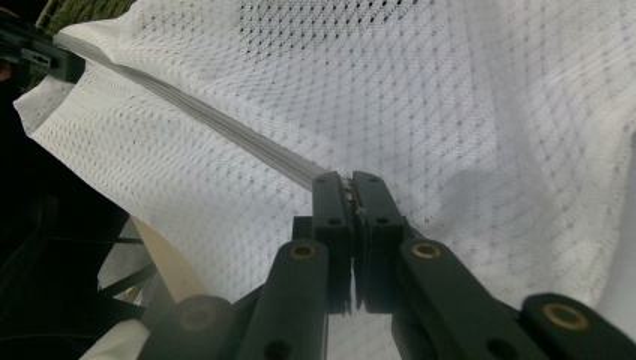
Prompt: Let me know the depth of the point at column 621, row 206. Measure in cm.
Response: The point at column 621, row 206 sits about 9.0 cm away.

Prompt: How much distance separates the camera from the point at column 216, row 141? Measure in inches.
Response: The depth is 6.0 in.

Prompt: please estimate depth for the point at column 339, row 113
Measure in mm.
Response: The depth is 142 mm.

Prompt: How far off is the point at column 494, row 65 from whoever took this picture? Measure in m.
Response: Close to 0.114 m.

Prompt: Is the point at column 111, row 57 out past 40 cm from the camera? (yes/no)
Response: No.

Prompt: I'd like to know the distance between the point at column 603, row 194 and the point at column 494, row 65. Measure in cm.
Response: I'd say 5.3 cm.

